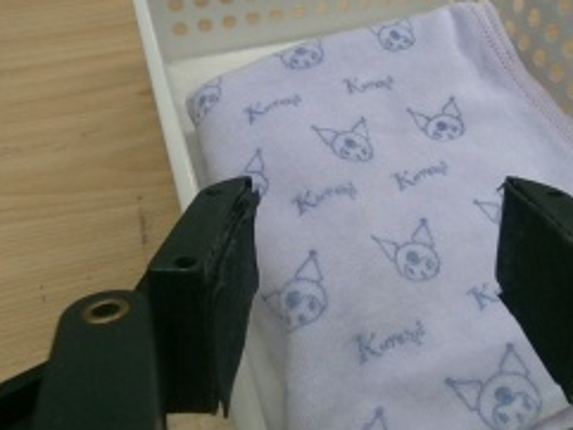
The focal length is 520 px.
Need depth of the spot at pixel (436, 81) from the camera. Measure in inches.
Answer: 10.0 inches
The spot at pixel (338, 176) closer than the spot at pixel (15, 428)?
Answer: nope
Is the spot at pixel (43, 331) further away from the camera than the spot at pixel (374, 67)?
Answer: nope
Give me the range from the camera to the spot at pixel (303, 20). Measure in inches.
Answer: 12.7 inches
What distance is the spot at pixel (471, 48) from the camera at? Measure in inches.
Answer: 10.3 inches
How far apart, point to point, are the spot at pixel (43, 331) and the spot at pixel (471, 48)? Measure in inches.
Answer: 9.5 inches
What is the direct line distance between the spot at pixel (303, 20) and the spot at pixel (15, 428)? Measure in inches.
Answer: 11.8 inches
